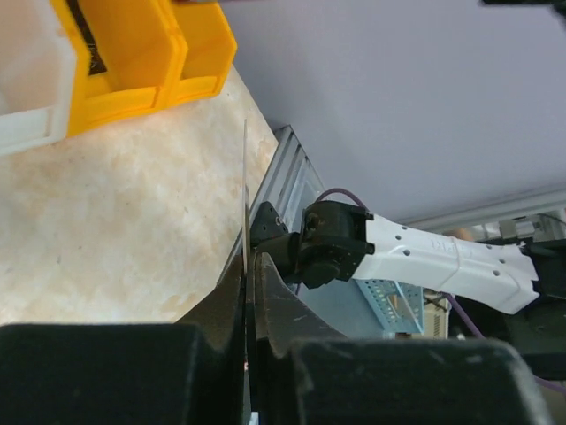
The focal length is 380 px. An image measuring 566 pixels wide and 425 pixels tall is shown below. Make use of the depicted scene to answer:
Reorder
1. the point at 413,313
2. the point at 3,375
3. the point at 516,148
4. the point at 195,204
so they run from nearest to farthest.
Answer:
the point at 3,375
the point at 195,204
the point at 516,148
the point at 413,313

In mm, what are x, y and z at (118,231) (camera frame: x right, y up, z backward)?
(-148, -17, -334)

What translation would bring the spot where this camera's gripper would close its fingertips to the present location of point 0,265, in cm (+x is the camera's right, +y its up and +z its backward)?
(-17.9, -1.6, -9.3)

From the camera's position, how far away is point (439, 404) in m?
0.031

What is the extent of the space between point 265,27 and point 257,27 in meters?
0.013

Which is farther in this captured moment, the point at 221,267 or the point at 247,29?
the point at 247,29

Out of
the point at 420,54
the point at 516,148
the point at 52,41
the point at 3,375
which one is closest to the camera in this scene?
the point at 3,375

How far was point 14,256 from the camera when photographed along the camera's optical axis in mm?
251

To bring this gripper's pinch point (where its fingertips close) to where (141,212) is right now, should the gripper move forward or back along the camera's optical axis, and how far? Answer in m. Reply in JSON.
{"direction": "forward", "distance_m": 0.214}

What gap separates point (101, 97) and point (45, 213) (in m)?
0.100

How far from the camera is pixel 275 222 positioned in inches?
22.21

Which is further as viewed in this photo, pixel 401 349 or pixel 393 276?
pixel 393 276

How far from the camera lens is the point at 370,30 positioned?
59.8 cm

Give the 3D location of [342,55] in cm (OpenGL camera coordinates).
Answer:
(9.6, 25.6, -62.9)

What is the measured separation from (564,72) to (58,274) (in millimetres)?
703

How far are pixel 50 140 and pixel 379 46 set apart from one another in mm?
516

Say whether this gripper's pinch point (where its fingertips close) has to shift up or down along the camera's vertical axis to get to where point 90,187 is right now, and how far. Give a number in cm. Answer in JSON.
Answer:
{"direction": "up", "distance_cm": 4.1}

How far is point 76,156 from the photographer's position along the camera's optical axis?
0.312 meters

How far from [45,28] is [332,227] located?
12.19 inches

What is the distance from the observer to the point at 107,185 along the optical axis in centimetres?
33.3

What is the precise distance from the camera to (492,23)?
56.3 centimetres

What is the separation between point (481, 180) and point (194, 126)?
54.0 cm

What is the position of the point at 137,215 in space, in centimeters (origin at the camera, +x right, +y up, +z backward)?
(-14.0, -0.3, -35.6)

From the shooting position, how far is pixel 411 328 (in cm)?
84.2

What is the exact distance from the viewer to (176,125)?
43.9cm

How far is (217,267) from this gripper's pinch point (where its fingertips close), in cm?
30.6

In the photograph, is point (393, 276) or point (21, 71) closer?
point (21, 71)
